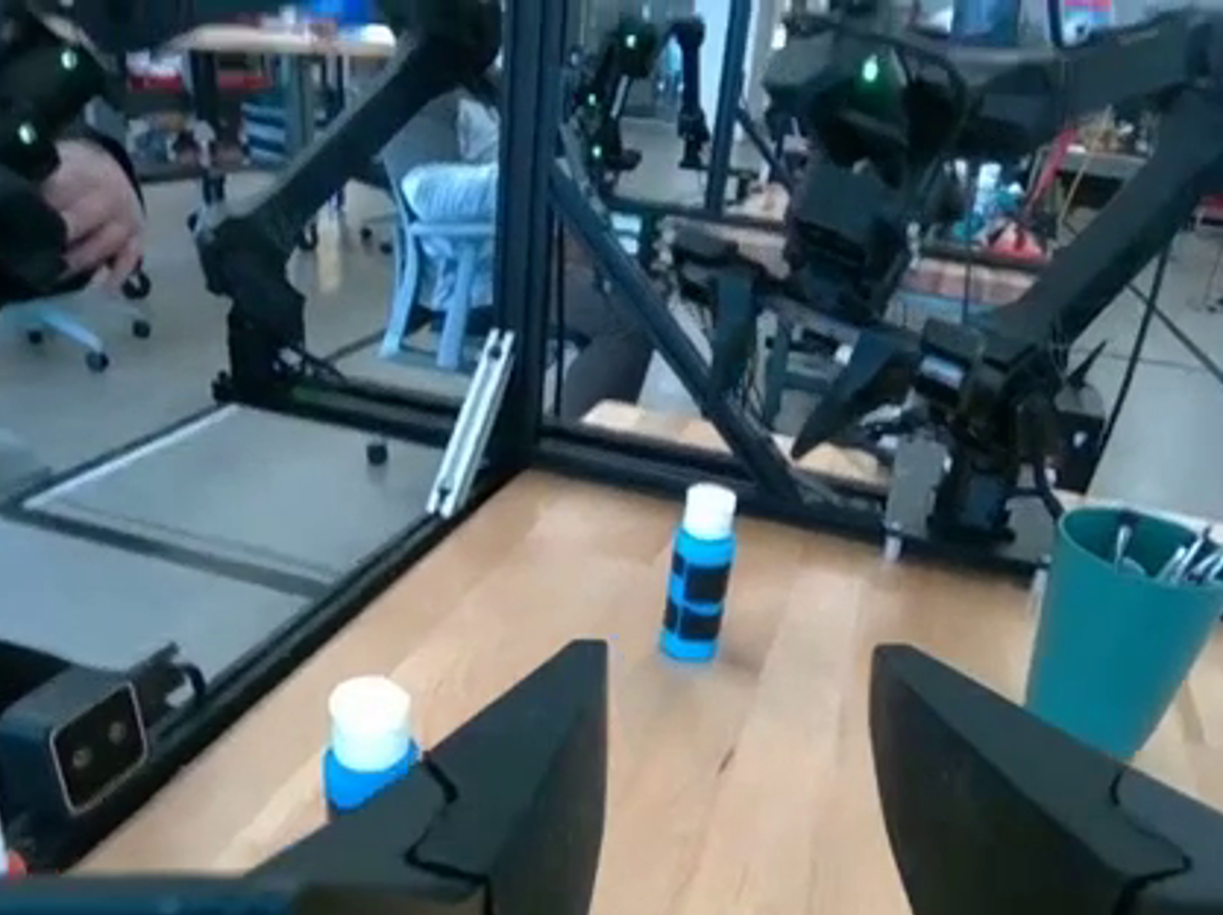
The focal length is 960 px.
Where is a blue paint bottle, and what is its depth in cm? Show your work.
Location: (708, 544)
Opposite edges: (686, 658), (715, 484)
Apparent size = sqrt((715 - 686)^2 + (658 - 484)^2) = 176 px
True size ≈ 10.2 cm
Distance = focal length * true size / apparent size = 960 * 10.2 / 176 = 55.6 cm
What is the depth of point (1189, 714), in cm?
55.4
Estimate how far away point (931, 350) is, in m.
0.501
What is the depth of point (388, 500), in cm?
255.8
